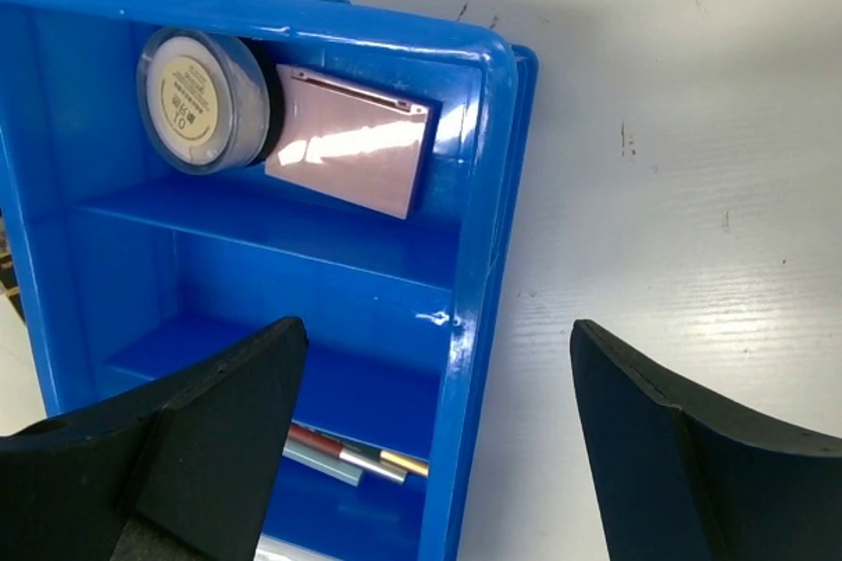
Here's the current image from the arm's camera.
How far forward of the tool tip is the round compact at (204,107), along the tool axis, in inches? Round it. around 4 inches
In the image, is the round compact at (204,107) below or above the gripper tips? above
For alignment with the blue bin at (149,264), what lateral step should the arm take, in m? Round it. left 0.16 meters
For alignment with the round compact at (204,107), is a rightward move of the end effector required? no
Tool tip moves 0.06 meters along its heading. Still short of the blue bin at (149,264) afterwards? yes
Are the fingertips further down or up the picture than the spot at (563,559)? up
